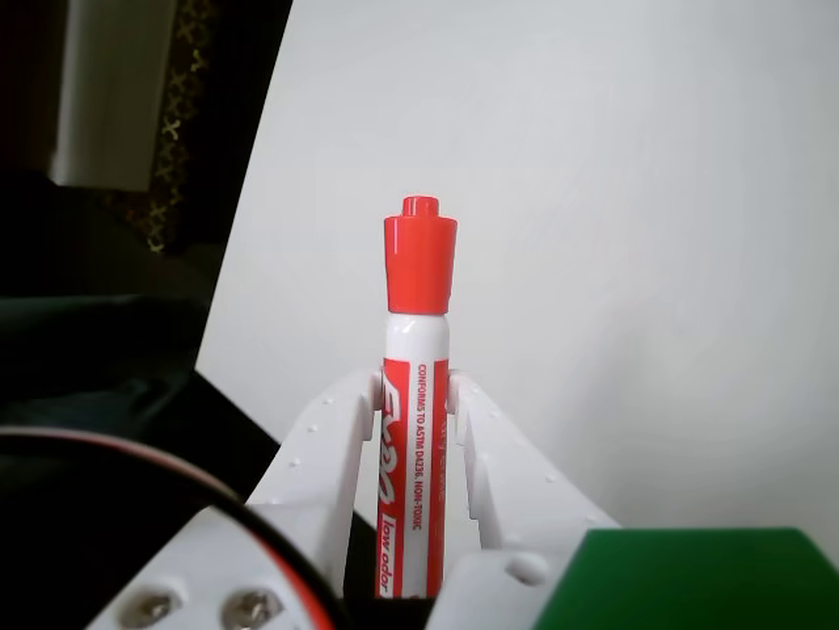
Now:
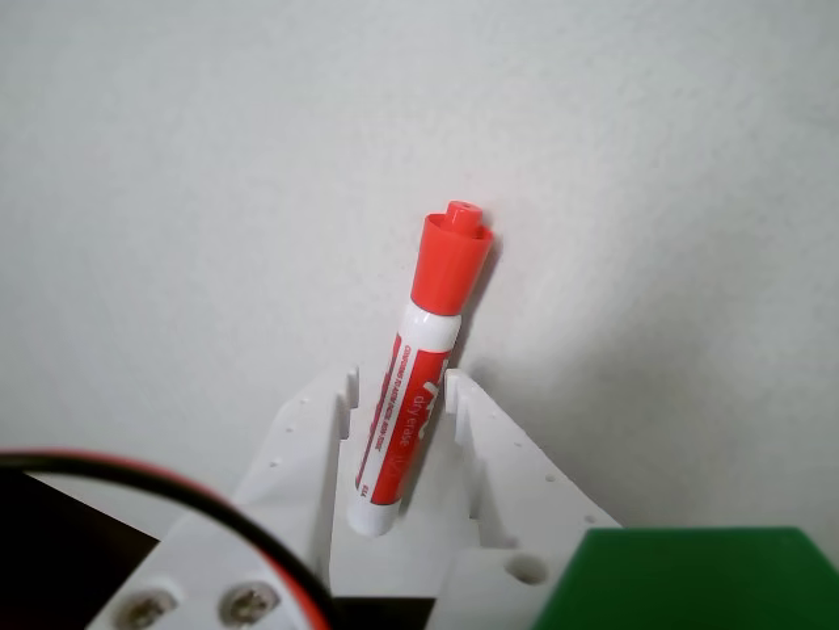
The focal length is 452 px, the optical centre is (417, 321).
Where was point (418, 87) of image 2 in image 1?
[540, 290]
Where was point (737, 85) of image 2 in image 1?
[672, 322]
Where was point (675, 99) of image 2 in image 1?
[646, 321]
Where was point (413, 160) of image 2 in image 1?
[532, 317]
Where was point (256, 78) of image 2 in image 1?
[472, 270]
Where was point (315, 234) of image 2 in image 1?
[478, 337]
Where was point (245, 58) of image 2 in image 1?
[469, 261]
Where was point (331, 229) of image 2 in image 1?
[486, 336]
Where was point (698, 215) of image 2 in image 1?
[653, 370]
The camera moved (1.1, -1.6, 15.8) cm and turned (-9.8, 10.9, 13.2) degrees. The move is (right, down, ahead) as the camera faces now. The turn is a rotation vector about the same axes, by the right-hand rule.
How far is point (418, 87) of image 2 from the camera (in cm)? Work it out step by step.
In image 1: (540, 290)
Lens distortion: small
Without the rotation = (540, 290) rotated by (9.8, -10.9, -13.2) degrees = (435, 196)
Parallax in y = 196 − 87 = 109 px
Pixels from centre = 196 − 321 = -125 px
Depth = (focal length × move down − pixels from centre × move ahead) / parallax = (452 × (-1.6) − (-125) × 15.8) / 109 = (-723.2 − (-1975)) / 109 = 1251.8 / 109 = 11.5 cm
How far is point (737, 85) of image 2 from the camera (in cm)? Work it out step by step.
In image 1: (672, 322)
Lens distortion: small
Without the rotation = (672, 322) rotated by (9.8, -10.9, -13.2) degrees = (559, 202)
Parallax in x = 559 − 737 = -178 px
Pixels from centre = 559 − 417 = 142 px
Depth = (focal length × move right − pixels from centre × move ahead) / parallax = (452 × 1.1 − 142 × 15.8) / (-178) = (497.2 − 2243.6) / (-178) = -1746.4 / (-178) = 9.8 cm
